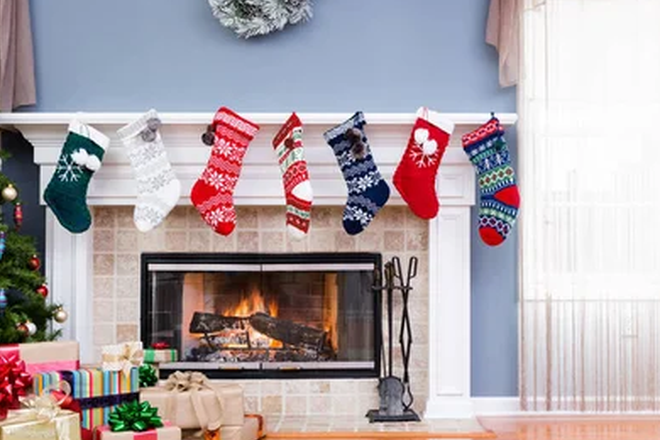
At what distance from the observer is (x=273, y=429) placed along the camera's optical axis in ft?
11.8

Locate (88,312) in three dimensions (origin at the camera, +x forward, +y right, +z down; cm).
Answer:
(390, -110, 42)

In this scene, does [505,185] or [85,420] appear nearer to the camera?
[85,420]

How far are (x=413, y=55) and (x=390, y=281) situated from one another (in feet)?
3.50

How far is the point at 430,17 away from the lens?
3916mm

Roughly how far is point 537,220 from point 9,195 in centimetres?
227

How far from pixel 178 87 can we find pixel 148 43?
0.82 ft

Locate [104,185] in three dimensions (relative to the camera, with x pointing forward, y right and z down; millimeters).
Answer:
(3849, -1013, -155)

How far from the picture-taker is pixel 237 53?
3.93 m

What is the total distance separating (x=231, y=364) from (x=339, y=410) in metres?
0.55

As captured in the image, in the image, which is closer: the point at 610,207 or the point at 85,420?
the point at 85,420

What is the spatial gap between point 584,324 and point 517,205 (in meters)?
0.69

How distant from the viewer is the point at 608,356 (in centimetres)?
382

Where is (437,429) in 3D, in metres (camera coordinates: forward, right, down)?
(3.48, 0.45, 0.88)

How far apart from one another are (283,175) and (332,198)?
0.83ft

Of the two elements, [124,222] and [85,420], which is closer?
[85,420]

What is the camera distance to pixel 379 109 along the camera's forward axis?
154 inches

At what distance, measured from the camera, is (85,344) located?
152 inches

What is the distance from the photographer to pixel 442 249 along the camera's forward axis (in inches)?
149

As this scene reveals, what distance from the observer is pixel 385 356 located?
390 cm

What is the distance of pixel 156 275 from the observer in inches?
157
